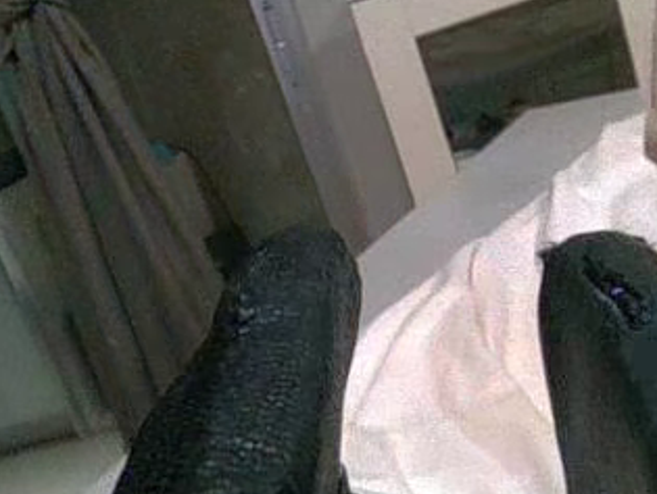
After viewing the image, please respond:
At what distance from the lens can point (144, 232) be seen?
1.301 metres

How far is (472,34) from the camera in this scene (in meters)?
0.986

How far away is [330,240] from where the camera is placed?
9.3 cm

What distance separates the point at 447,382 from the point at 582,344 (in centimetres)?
30.8

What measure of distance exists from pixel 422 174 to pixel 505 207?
42.3 centimetres

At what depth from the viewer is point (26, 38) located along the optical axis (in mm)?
1245

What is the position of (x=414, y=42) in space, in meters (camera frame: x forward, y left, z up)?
(0.991, -0.103, 0.240)

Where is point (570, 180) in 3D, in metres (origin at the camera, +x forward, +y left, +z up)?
(0.573, -0.167, 0.045)

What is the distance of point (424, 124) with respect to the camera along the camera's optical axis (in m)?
1.017

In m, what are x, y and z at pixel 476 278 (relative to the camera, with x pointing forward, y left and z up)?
(0.474, -0.084, -0.018)

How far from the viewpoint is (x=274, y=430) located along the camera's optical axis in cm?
6.4

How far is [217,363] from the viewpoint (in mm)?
70

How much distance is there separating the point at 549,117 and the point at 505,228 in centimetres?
32.8

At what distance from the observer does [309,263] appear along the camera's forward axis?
0.086m

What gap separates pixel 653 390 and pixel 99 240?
130.8 centimetres

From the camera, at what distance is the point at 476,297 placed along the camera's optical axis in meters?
0.453
